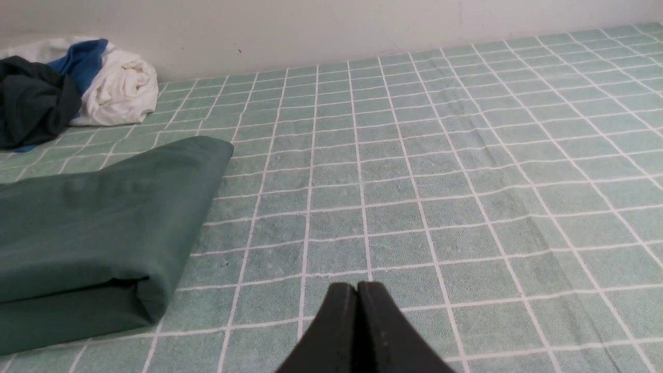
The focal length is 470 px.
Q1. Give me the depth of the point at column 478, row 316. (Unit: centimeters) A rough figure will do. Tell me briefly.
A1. Approximately 29 cm.

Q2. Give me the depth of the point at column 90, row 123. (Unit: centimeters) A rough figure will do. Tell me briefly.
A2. Approximately 63 cm.

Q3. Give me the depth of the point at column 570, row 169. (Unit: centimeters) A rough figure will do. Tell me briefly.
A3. Approximately 42 cm.

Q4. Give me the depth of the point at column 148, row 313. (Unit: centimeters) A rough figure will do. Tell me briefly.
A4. Approximately 32 cm.

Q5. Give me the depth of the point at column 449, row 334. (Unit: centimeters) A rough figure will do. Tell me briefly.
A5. Approximately 29 cm.

